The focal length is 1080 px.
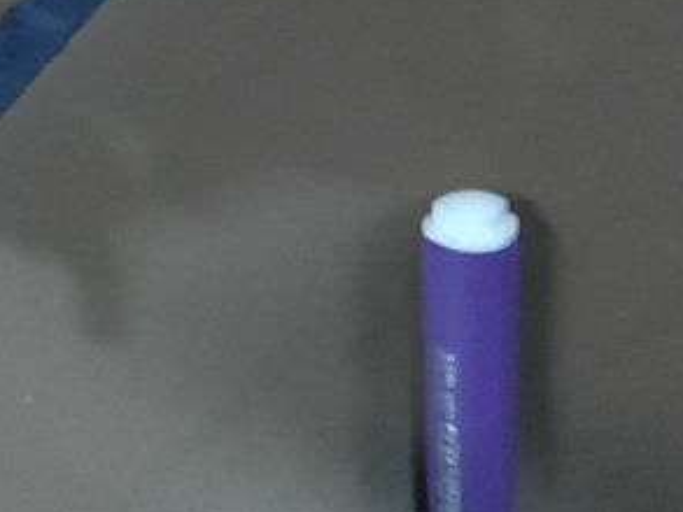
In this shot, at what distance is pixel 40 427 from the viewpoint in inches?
7.75

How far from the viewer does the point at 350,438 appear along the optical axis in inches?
7.80

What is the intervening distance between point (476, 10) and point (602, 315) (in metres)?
0.058

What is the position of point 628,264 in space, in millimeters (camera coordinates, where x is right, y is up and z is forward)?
(48, -1, 184)

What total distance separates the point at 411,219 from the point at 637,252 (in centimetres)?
3.8

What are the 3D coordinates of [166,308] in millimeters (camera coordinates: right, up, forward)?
(-30, -9, 187)

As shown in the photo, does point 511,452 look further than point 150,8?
Yes

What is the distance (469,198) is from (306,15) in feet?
0.129

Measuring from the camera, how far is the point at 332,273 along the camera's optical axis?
0.606 feet

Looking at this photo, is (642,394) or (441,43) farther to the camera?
(642,394)

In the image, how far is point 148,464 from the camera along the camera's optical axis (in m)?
0.200

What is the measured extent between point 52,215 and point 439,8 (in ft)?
0.239

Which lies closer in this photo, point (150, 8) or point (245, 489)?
point (150, 8)

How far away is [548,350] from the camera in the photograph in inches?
7.52

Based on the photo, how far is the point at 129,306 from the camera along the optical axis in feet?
0.614

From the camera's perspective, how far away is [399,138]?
17.5cm

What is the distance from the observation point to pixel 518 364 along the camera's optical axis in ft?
0.607

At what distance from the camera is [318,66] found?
0.170m

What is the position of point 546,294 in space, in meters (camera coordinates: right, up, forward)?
(0.035, -0.006, 0.187)

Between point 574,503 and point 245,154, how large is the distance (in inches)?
3.51
